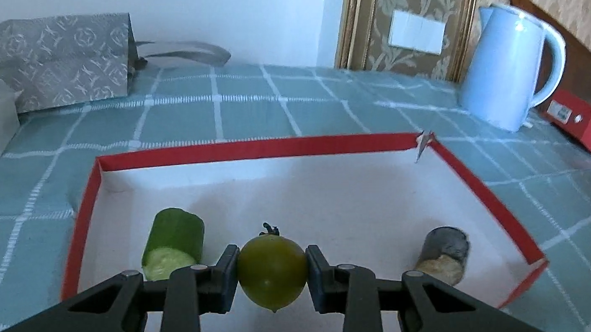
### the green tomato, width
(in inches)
About 1.3 inches.

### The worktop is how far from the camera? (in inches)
About 17.8 inches.

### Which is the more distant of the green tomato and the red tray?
The red tray.

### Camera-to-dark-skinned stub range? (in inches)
About 6.8 inches.

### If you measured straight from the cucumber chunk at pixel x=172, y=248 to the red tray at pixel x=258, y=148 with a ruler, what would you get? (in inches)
About 5.0 inches.

